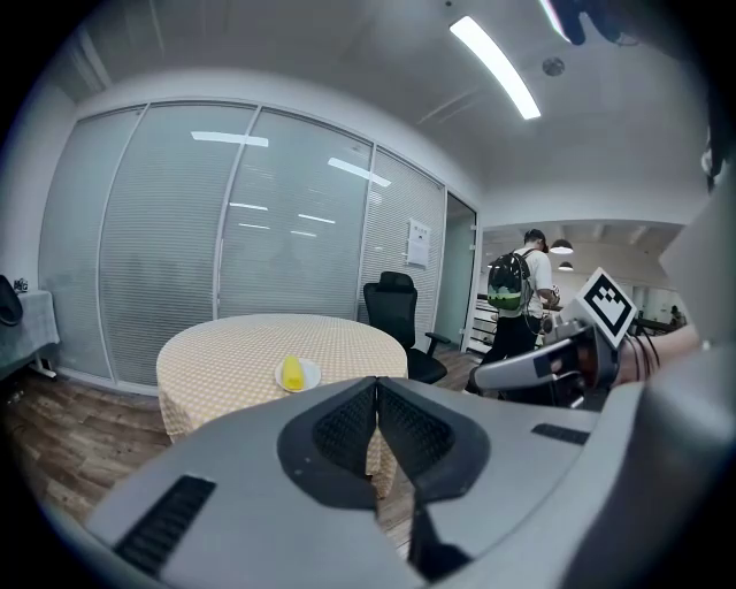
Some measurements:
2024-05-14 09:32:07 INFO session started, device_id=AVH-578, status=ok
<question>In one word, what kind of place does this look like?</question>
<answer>Office</answer>
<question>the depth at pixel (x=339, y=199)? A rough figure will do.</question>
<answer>Around 1277 mm.</answer>
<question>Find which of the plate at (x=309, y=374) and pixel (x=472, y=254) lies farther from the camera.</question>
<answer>Pixel (x=472, y=254), by depth.</answer>
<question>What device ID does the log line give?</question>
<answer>AVH-578</answer>
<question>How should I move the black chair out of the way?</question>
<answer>Hold it by the backrest and roll or slide it gently, keeping clear of the glass wall.</answer>
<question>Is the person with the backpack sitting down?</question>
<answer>No, they're standing.</answer>
